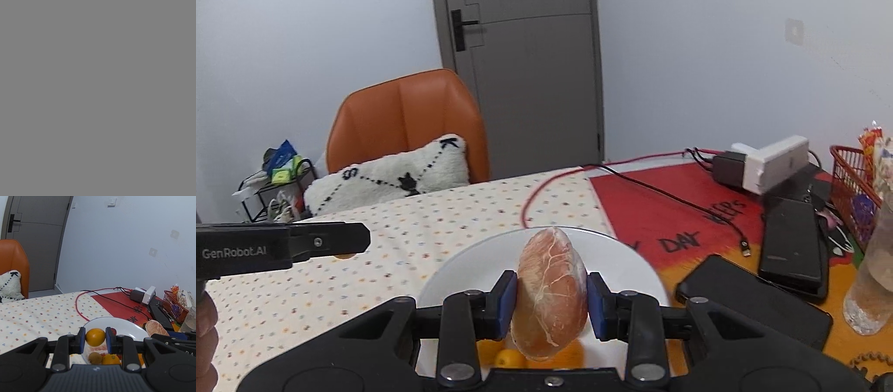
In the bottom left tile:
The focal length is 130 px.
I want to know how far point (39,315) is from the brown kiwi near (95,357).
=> 8 inches
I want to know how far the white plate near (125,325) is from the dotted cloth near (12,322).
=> 12 inches
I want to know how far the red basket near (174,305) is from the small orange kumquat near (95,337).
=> 23 inches
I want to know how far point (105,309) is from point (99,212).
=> 42 inches
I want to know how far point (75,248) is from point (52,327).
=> 52 inches
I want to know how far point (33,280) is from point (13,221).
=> 36 inches
